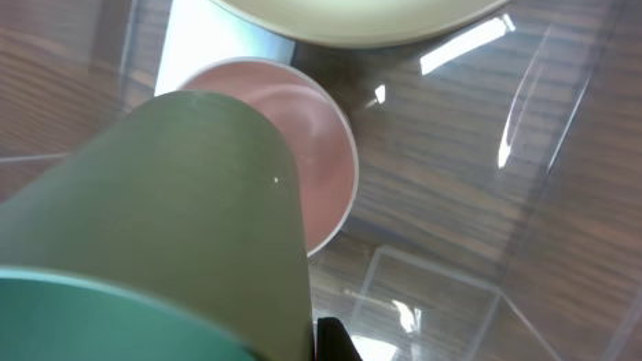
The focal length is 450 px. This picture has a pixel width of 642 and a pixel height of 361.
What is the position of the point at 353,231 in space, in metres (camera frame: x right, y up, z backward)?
(0.018, -0.029, -0.253)

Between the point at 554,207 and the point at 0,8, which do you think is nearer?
the point at 554,207

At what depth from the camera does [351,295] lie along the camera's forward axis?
26.1 cm

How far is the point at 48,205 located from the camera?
7.2 centimetres

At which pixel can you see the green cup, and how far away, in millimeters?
(143, 251), 65 millimeters

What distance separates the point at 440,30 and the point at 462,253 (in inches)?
5.76

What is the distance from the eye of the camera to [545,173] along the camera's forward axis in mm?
232

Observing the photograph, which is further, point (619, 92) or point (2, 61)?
point (2, 61)

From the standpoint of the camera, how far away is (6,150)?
278 millimetres

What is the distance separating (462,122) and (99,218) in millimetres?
199

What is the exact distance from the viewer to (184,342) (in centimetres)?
11.3

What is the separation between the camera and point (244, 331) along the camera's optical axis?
6.4cm

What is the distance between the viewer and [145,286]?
0.059 m

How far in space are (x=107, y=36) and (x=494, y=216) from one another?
0.785 feet

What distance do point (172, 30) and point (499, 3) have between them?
17.8 cm

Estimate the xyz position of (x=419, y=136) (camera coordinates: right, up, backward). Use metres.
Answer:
(0.052, 0.023, -0.237)

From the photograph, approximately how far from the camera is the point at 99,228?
2.63 inches

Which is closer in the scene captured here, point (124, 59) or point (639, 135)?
point (639, 135)

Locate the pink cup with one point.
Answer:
[315, 142]
